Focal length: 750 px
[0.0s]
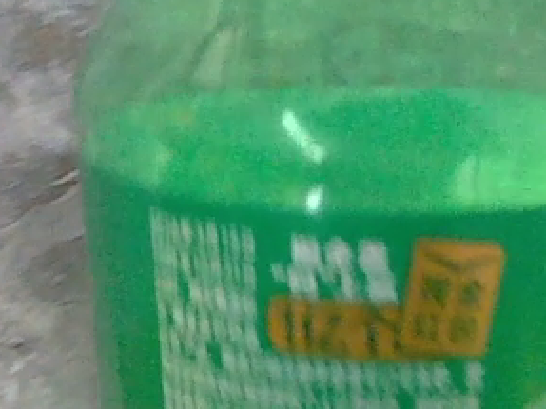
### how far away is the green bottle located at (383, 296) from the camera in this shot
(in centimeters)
Around 5.7cm

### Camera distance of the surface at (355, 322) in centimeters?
Around 5.8cm

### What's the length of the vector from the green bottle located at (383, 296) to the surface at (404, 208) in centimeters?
Around 0.7cm

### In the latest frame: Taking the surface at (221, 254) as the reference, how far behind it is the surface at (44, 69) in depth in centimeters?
Around 4.4cm

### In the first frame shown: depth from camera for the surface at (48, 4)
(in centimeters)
Around 10.0cm

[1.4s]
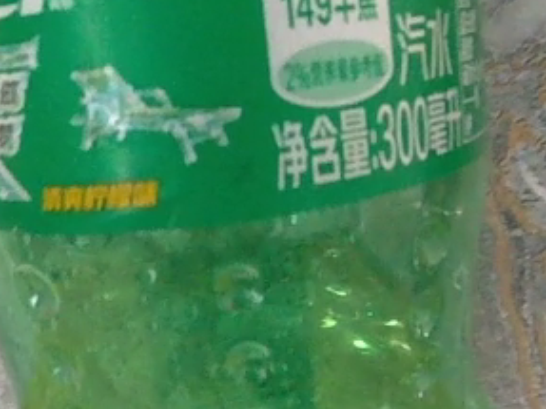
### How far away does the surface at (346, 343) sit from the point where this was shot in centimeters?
Around 6.6cm

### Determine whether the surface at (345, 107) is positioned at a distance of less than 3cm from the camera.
No

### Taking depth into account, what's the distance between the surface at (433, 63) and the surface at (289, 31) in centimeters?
Around 1.6cm

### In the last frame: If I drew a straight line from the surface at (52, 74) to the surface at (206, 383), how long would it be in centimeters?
Around 2.9cm

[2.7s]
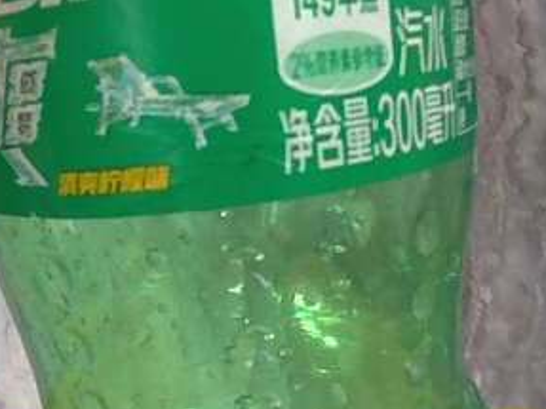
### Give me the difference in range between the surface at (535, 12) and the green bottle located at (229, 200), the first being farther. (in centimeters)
Around 28.8cm

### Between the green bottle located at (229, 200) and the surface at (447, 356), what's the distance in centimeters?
Around 2.9cm

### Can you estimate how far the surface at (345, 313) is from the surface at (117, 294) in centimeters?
Around 2.0cm

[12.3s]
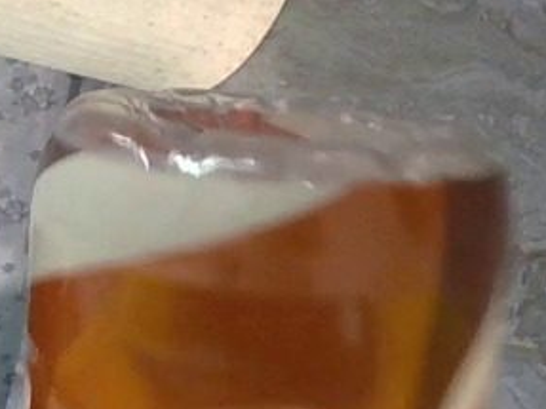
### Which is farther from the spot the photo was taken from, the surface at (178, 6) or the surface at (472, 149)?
The surface at (178, 6)

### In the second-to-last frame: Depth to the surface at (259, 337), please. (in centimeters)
Around 6.4cm

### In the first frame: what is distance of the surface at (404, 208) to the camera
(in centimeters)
Around 5.6cm

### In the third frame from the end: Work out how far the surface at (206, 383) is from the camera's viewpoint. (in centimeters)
Around 6.4cm

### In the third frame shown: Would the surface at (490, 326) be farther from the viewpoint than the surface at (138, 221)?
Yes

